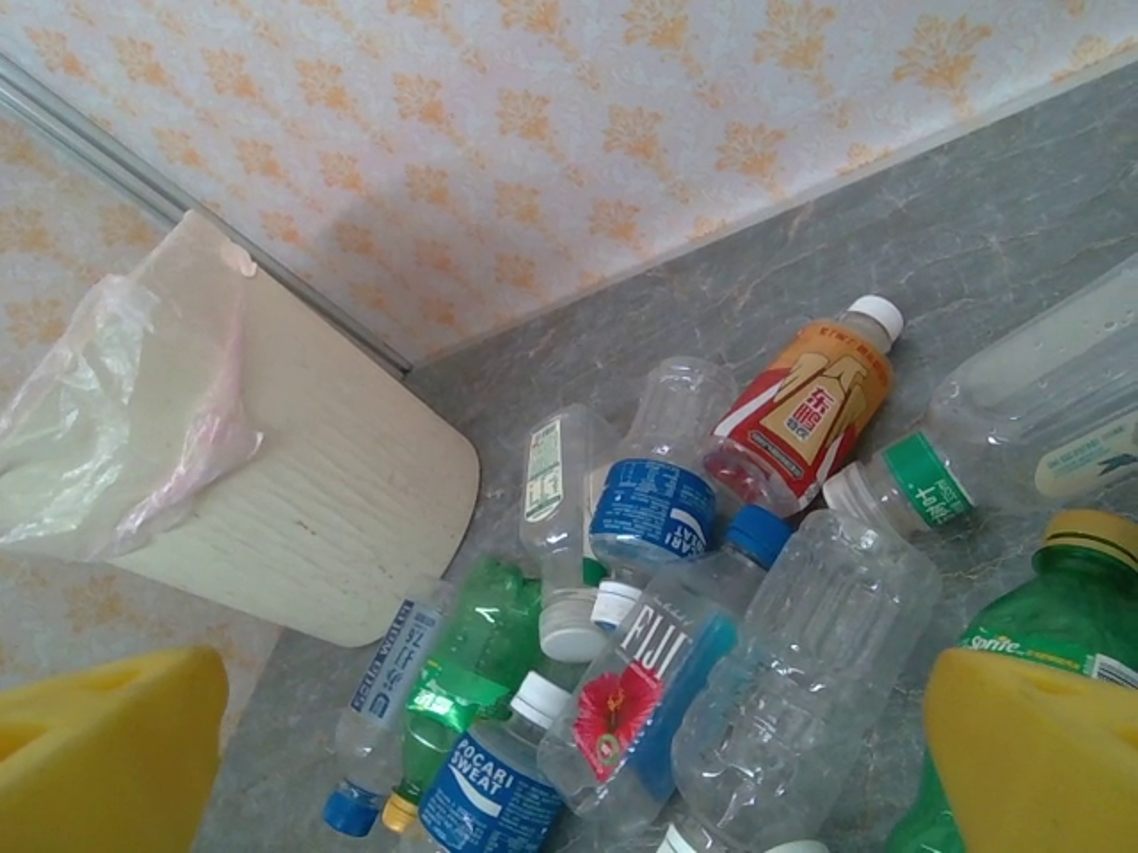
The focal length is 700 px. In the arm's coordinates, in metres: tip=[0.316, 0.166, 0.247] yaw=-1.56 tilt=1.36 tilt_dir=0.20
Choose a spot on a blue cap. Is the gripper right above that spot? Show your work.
Blue cap: pixel (756, 532)
Going straight down, the gripper lands: below the picture
Gap right in the picture ≈ -0.049 m
Gap up in the picture ≈ 0.163 m
Picture right, in the arm's axes = (cos(yaw), sin(yaw)) = (cos(-1.56), sin(-1.56)) = (0.011, -1.000)
Picture up, in the arm's axes = (-sin(yaw), cos(yaw)) = (1.000, 0.011)
Move = gap right × picture right + gap up × picture up = -0.049 × (0.011, -1.000) + 0.163 × (1.000, 0.011) = (0.162, 0.051) m
Goal = tip + move = (0.316, 0.166) + (0.162, 0.051) = (0.478, 0.217) m
Length of the move = √(0.162² + 0.051²) = 0.170 m
Lined up (within 0.02 m)? 0.170 ≥ 0.02, so no
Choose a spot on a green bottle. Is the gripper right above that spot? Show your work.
Green bottle: pixel (1069, 621)
Going straight down, the gripper lands: below the picture
Gap right in the picture ≈ 0.048 m
Gap up in the picture ≈ 0.071 m
Picture right, in the arm's axes = (cos(yaw), sin(yaw)) = (cos(-1.56), sin(-1.56)) = (0.011, -1.000)
Picture up, in the arm's axes = (-sin(yaw), cos(yaw)) = (1.000, 0.011)
Move = gap right × picture right + gap up × picture up = 0.048 × (0.011, -1.000) + 0.071 × (1.000, 0.011) = (0.072, -0.047) m
Goal = tip + move = (0.316, 0.166) + (0.072, -0.047) = (0.388, 0.119) m
Length of the move = √(0.072² + (-0.047)²) = 0.086 m
Lined up (within 0.02 m)? 0.086 ≥ 0.02, so no
